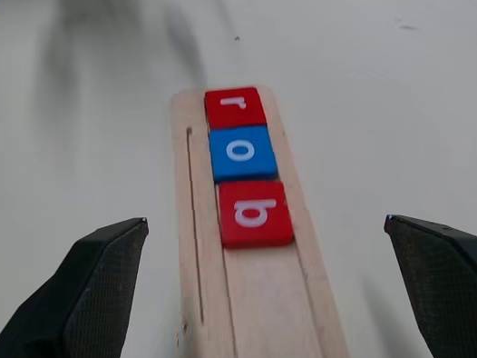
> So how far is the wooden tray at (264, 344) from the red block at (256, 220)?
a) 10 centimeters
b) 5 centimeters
b
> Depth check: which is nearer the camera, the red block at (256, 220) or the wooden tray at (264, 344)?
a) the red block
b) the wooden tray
b
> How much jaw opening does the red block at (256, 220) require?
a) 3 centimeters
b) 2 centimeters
a
